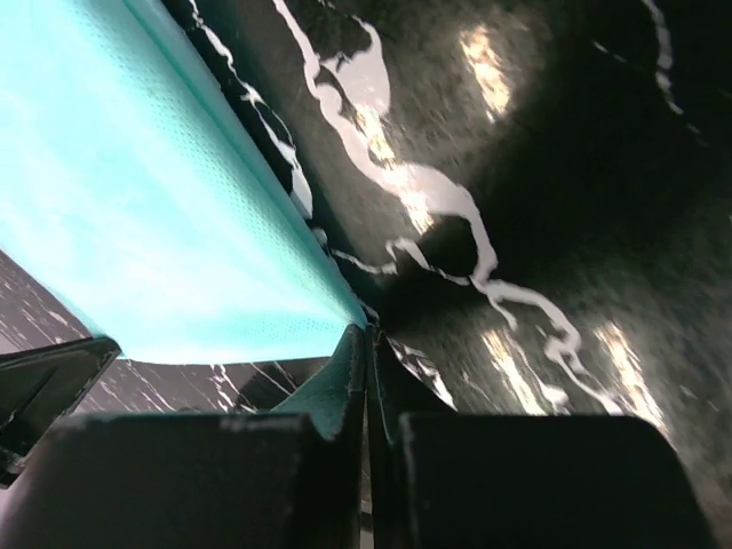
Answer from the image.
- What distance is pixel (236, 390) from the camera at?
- That's 26.2 centimetres.
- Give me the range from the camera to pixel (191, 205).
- Looks like 13.9 centimetres.
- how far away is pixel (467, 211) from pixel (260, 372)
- Roughly 15.8 centimetres.
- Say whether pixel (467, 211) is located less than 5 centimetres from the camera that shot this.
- nope
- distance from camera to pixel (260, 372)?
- It's roughly 22.6 centimetres from the lens.
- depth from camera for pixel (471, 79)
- Looks like 8.5 centimetres.
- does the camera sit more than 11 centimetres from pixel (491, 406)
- yep
